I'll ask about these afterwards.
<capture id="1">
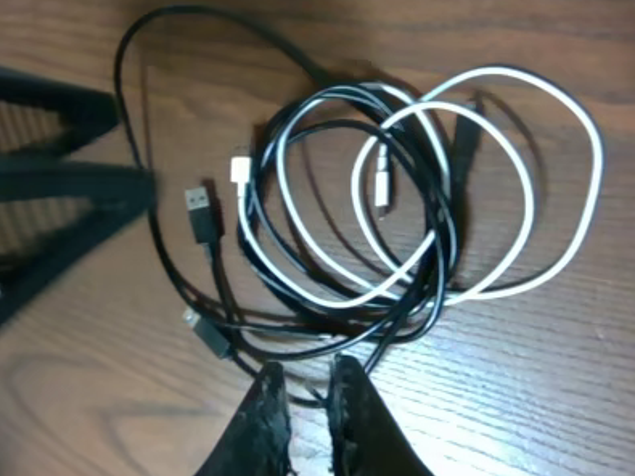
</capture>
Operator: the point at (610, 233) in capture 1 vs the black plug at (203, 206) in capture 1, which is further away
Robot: The black plug at (203, 206) in capture 1
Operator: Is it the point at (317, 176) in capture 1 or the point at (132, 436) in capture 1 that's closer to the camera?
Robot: The point at (317, 176) in capture 1
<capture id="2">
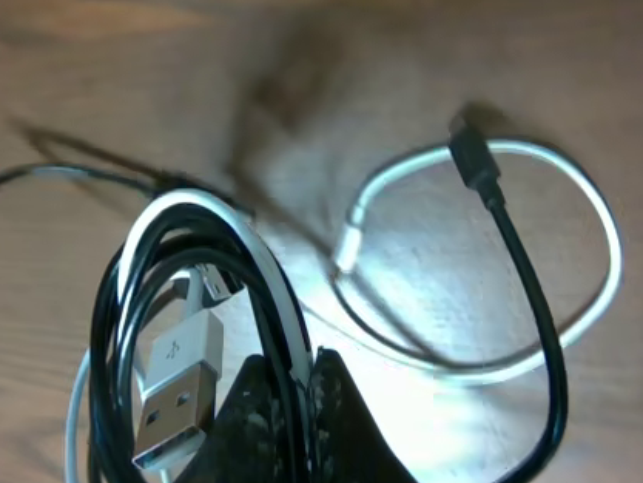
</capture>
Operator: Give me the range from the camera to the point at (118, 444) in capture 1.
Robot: 36.8 centimetres
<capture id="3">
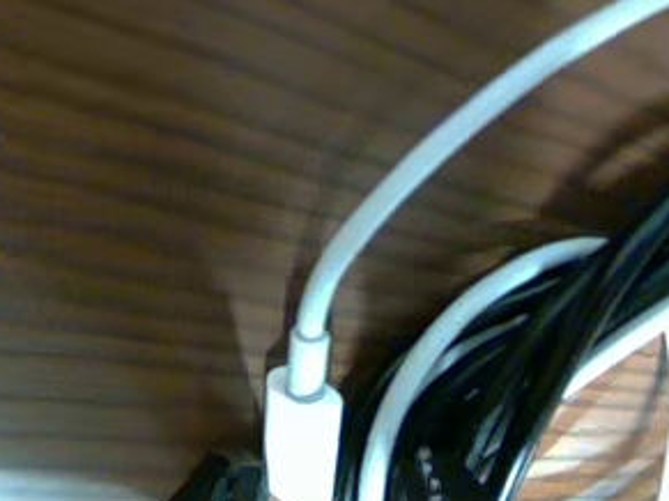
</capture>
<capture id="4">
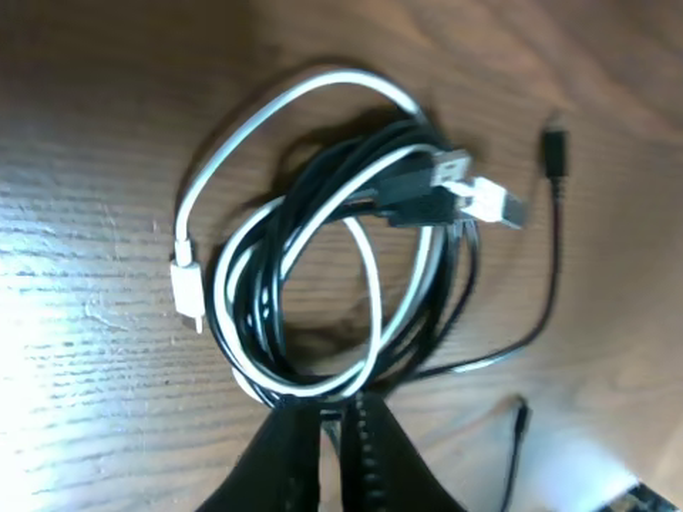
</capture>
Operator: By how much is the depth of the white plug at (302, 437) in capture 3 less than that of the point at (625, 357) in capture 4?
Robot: 34.5 centimetres
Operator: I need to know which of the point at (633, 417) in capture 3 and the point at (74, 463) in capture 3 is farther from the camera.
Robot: The point at (633, 417) in capture 3
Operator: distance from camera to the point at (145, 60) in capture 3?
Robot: 6.6 centimetres
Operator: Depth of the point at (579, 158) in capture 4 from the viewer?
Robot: 24.8 centimetres
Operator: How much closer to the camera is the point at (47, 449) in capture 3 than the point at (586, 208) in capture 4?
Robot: 19.1 centimetres
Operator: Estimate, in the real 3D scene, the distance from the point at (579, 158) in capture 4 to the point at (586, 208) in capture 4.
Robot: 4.0 centimetres
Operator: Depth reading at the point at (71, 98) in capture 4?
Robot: 10.8 centimetres
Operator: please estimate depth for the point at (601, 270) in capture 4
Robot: 32.4 centimetres
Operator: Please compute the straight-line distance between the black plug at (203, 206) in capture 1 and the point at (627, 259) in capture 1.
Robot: 21.8 centimetres
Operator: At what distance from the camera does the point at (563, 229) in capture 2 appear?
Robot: 18.4 centimetres
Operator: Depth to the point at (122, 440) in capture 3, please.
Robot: 8.8 centimetres
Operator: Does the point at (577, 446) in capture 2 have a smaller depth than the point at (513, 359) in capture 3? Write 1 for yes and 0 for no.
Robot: 0
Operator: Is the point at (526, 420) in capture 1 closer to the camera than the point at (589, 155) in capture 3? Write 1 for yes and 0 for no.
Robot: 0
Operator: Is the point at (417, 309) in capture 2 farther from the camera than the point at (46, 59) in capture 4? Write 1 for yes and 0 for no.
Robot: 1
